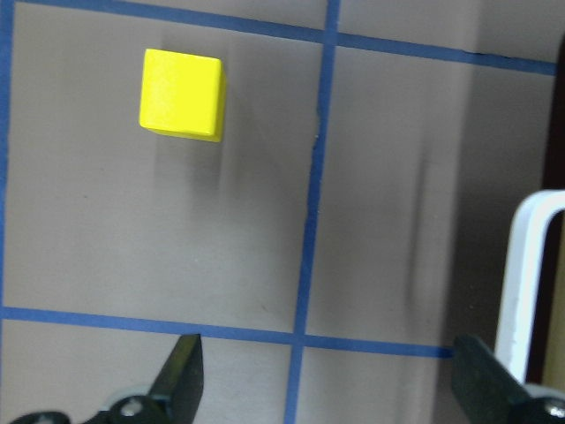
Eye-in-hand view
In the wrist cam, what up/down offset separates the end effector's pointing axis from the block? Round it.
Go 10 cm up.
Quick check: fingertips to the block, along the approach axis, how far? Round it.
13 cm more.
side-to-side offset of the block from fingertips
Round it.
Looks like 8 cm to the left.
